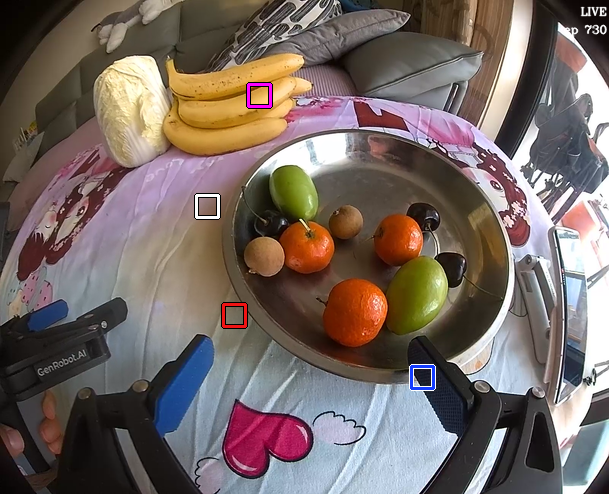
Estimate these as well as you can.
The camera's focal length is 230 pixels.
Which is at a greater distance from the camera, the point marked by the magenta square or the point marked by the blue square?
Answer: The more distant is the point marked by the magenta square.
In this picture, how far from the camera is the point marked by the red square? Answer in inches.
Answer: Approximately 5.9 inches.
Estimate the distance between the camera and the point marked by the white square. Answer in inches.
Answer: Roughly 8.0 inches from the viewpoint.
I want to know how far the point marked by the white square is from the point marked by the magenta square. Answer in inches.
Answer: Close to 6.2 inches.
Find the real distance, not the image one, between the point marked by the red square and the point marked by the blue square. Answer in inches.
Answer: I get 4.7 inches.
